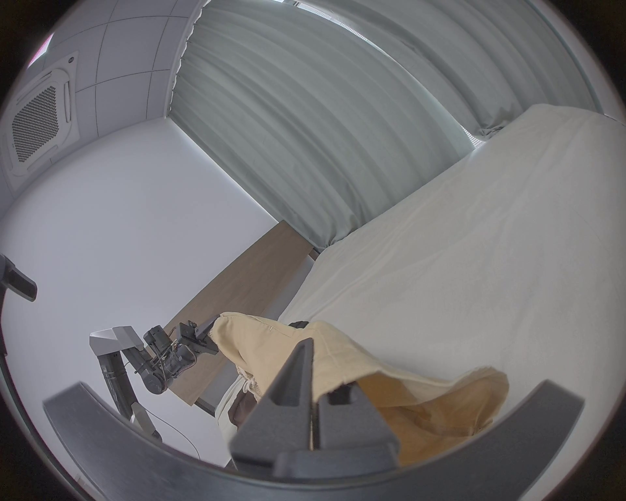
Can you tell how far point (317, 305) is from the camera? Approximately 0.787 meters
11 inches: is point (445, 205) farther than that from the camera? Yes
